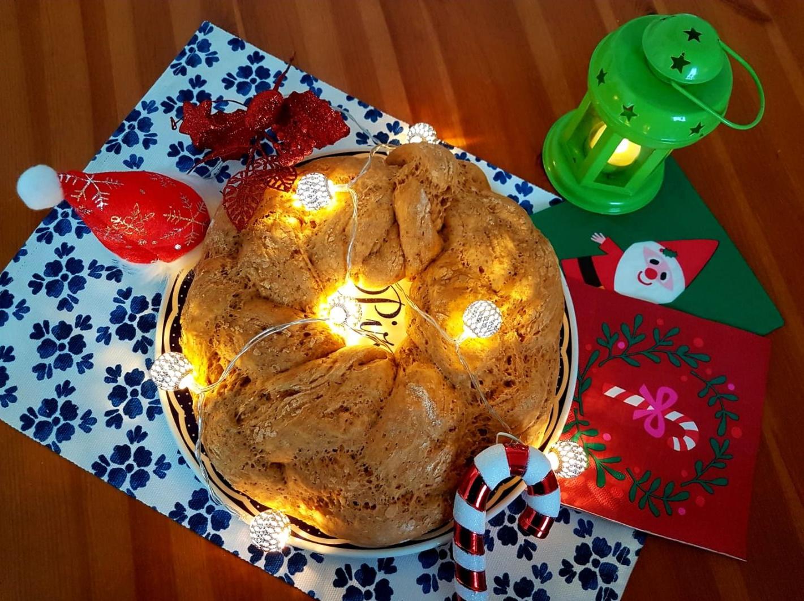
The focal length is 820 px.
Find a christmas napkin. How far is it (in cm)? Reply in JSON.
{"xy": [665, 419], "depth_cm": 59.7}
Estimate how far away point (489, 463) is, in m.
0.480
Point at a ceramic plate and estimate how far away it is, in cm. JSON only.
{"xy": [302, 528], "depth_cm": 53.0}
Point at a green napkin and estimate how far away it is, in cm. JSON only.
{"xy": [670, 238], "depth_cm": 64.7}
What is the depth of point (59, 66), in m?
0.668
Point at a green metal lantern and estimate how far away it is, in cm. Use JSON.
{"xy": [641, 111], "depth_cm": 53.6}
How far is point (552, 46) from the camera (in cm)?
70.4
